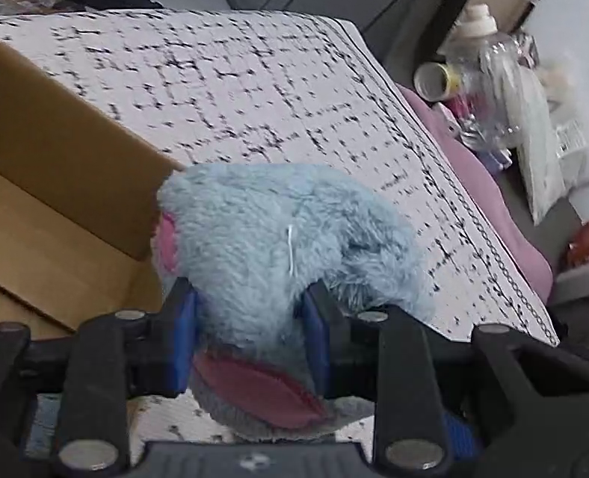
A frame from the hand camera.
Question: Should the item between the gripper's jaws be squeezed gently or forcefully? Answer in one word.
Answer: Gently

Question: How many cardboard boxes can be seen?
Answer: There is one cardboard box.

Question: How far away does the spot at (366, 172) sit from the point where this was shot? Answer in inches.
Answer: 21.7 inches.

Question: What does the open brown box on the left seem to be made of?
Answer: It seems to be made of cardboard.

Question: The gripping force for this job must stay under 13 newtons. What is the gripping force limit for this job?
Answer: The gripping force must stay under 13 newtons.

